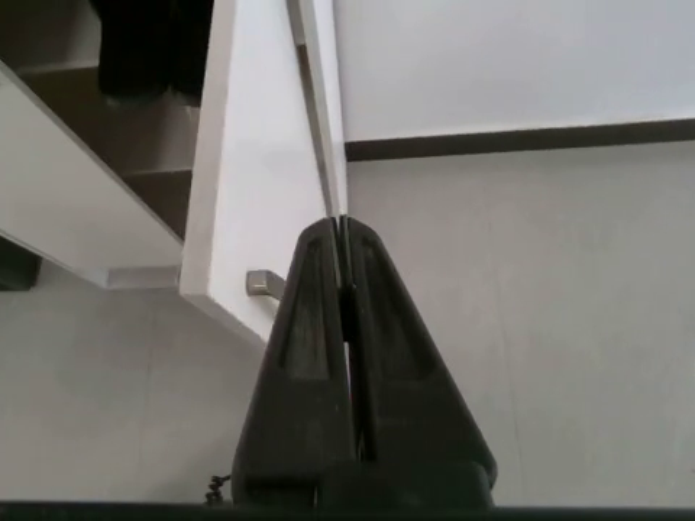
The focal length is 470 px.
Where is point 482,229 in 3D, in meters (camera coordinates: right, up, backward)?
(0.281, 0.066, -1.024)

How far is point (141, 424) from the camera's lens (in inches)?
38.61

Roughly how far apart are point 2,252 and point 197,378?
1.742 feet

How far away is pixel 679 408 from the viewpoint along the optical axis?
903mm

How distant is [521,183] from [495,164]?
0.225 feet

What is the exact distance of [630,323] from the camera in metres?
0.95

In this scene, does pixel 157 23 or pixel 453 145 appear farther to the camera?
pixel 453 145

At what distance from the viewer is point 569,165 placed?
1048 millimetres

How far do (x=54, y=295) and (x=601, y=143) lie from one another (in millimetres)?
1281

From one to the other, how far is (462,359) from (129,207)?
0.67 meters

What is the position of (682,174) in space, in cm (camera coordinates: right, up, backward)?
(68.2, 17.7, -102.4)

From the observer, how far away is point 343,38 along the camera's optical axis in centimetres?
76.6

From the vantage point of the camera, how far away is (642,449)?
88.7 cm

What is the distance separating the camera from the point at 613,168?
1.04 meters

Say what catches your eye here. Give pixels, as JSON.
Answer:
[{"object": "open door", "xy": [271, 145]}, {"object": "door handle", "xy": [264, 282]}]

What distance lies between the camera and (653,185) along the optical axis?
3.353ft

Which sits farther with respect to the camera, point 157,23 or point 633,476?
point 633,476
